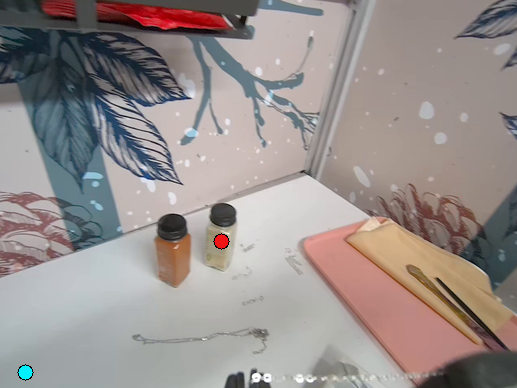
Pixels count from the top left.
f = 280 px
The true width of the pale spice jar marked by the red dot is 0.048 m.
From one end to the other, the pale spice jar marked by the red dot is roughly 0.111 m.
